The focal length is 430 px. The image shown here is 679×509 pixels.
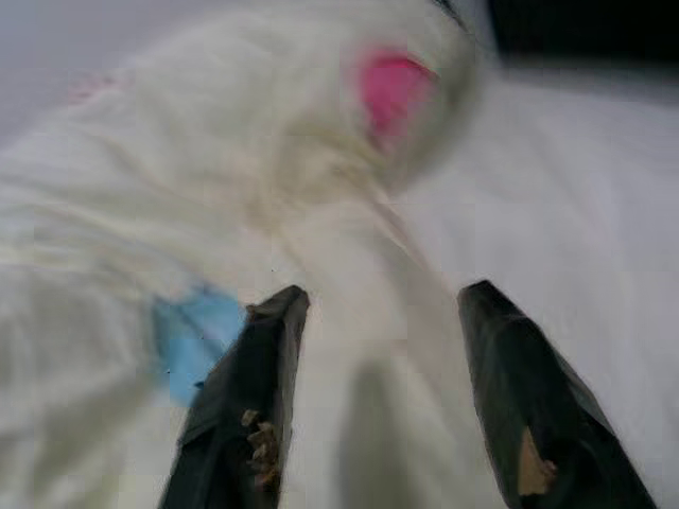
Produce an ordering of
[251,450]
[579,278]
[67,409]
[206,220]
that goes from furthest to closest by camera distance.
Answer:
[206,220] → [579,278] → [67,409] → [251,450]

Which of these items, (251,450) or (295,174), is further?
(295,174)

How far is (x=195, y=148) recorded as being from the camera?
316 mm

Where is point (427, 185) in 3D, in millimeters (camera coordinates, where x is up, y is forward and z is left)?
(42, 284, -57)

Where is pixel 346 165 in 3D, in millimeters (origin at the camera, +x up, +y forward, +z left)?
(58, 300, -4)

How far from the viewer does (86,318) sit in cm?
18.8

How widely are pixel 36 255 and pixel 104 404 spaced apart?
91 mm

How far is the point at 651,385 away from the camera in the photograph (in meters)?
0.154

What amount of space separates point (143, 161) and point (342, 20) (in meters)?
0.175

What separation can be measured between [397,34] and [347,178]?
0.394 feet

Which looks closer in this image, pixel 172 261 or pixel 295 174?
pixel 172 261

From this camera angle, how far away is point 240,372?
0.241 ft

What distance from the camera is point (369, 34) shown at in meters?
0.308

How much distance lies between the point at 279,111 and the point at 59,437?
0.220 m

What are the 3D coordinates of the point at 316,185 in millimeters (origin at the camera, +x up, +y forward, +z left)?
(45, 302, 17)

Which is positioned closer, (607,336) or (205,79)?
(607,336)

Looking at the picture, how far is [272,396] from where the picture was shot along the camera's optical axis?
0.233 feet

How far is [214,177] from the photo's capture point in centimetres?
30.9

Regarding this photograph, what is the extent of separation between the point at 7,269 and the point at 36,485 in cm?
9.2

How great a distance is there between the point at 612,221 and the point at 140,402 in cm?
22.3

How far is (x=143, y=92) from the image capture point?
0.322 m

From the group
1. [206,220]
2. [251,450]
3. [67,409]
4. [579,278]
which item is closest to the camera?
[251,450]

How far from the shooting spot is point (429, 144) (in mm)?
326
